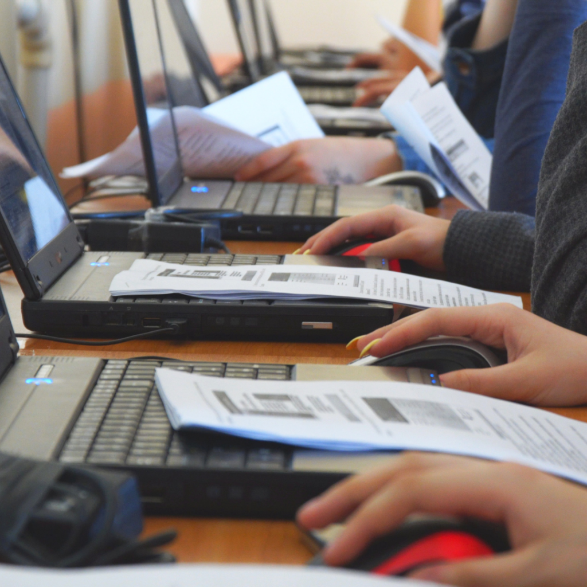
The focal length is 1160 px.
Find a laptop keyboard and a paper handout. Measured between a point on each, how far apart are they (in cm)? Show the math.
Laptop keyboard: at (148, 427), depth ≈ 62.0 cm
Paper handout: at (297, 285), depth ≈ 82.2 cm
Offset across the image ≈ 11.2 cm
Depth offset = 82.2 - 62.0 = 20.2 cm
Distance = sqrt(offset across the image^2 + depth offset^2) = sqrt(11.2^2 + 20.2^2) = 23.1 cm
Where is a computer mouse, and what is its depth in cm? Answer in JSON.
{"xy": [430, 544], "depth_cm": 51.6}
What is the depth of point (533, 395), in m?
0.698
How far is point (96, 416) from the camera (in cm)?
63.4
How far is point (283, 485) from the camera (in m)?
0.582
